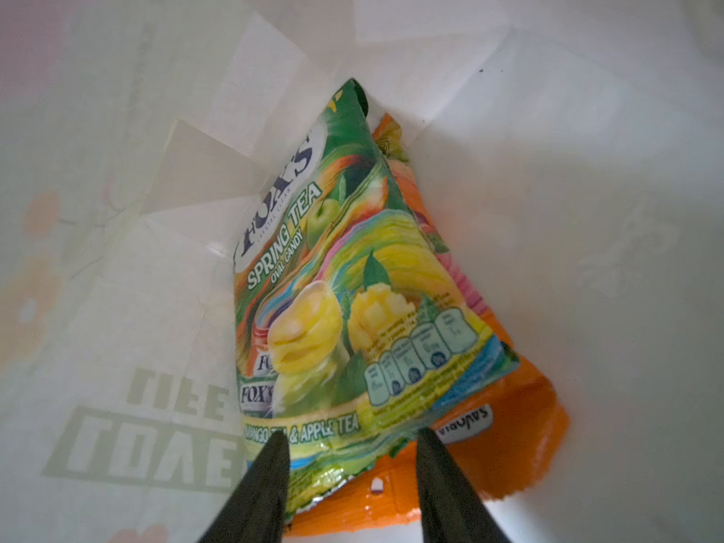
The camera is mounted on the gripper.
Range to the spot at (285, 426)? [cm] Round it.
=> 13
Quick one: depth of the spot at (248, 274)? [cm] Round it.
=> 17
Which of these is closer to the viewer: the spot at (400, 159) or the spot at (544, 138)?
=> spot at (544, 138)
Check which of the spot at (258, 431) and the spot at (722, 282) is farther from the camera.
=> spot at (258, 431)
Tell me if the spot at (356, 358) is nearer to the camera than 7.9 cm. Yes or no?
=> no
